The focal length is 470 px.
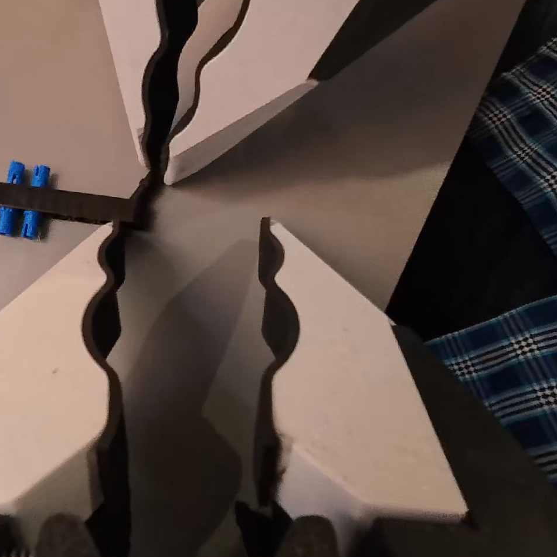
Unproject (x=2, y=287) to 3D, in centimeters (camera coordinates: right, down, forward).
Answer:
(-8.8, 0.3, 13.5)

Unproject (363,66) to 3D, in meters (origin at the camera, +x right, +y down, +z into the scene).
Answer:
(0.028, -0.076, 0.178)

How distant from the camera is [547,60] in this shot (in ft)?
0.78

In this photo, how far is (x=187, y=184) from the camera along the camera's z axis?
15.5 centimetres

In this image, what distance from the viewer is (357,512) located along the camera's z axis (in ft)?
0.21

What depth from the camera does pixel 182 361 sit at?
14.5 cm

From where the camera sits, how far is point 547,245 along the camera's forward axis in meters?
0.22

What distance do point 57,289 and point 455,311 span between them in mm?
175

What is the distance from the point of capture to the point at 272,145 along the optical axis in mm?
165

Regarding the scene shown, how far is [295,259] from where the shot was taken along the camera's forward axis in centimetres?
11.5

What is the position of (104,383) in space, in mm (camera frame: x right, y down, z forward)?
(-30, 18, 75)

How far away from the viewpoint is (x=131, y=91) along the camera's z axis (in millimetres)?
120

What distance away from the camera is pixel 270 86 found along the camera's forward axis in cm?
10.7
